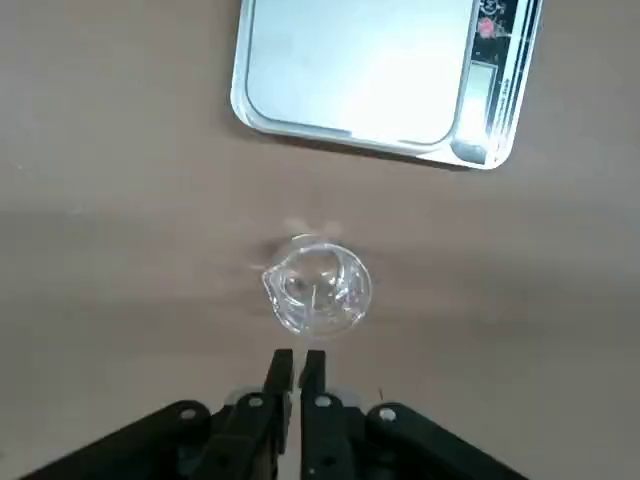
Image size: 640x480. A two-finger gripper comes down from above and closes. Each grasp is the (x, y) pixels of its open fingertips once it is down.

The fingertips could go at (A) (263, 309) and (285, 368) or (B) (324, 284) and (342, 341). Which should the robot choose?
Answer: B

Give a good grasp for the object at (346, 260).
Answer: [[288, 245], [305, 343]]

